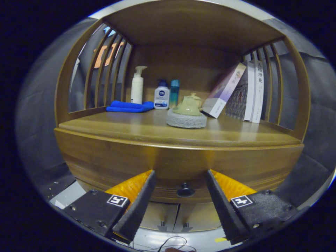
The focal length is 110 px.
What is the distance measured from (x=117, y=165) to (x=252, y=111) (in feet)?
1.30

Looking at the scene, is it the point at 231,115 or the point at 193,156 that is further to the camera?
the point at 231,115

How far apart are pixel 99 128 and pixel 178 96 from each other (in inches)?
14.32

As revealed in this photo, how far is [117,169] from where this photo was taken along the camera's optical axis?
14.6 cm

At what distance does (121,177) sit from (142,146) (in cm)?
8.2

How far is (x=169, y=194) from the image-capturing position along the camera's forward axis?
14.9 centimetres

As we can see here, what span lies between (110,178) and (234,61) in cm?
62.6

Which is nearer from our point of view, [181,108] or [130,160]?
[130,160]

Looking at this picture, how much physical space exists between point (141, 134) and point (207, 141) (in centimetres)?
8.2

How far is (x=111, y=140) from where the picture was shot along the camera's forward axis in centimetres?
13.4

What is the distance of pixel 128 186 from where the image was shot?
0.10 m

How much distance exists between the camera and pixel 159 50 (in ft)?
1.29

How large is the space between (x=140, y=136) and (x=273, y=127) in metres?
0.35

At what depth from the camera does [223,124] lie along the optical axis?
0.23 metres

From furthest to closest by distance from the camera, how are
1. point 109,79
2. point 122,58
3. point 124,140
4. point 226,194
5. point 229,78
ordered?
point 122,58
point 109,79
point 229,78
point 124,140
point 226,194

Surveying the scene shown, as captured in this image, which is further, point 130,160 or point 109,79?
point 109,79

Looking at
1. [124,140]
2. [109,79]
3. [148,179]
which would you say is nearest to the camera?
[148,179]

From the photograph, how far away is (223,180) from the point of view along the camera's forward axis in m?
0.10

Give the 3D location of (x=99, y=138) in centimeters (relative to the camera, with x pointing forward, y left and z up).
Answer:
(13.7, 9.7, -1.9)

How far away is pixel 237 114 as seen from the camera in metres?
0.34

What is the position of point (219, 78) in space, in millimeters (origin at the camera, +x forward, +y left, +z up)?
(392, -206, 226)

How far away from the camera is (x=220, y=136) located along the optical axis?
5.56 inches

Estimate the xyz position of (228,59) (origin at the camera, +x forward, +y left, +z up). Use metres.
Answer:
(0.363, -0.256, 0.347)
